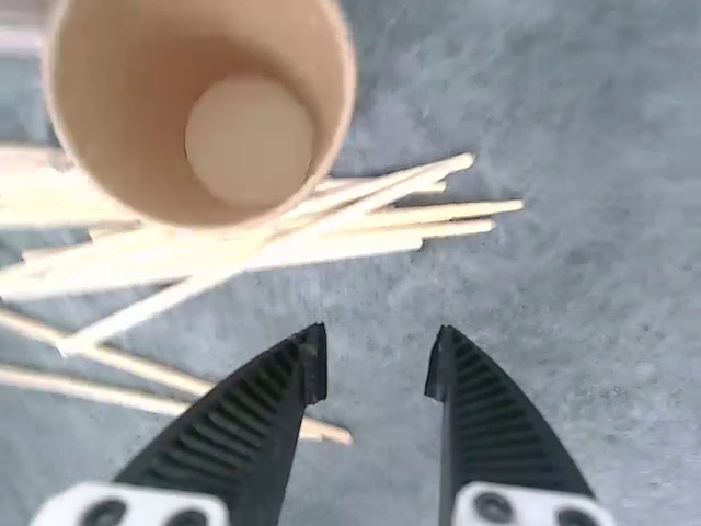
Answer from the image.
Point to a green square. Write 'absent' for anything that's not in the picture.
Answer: absent
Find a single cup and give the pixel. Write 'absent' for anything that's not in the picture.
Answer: <209, 110>
